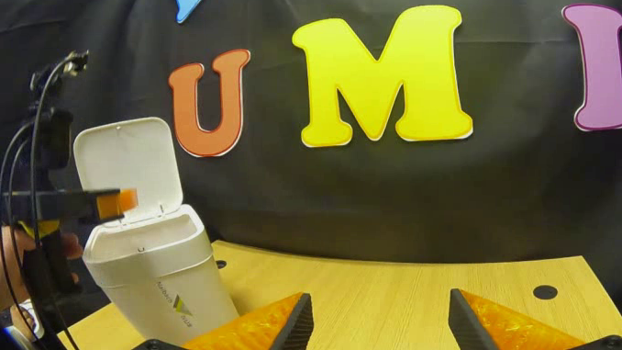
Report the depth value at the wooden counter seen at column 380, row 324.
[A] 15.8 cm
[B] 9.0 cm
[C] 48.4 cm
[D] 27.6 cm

C

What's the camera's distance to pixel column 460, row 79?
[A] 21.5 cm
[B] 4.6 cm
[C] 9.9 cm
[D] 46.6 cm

D

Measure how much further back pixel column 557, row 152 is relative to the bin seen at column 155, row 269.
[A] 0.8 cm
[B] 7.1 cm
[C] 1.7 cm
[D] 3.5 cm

B

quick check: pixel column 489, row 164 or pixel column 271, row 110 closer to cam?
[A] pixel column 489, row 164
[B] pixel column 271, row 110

A

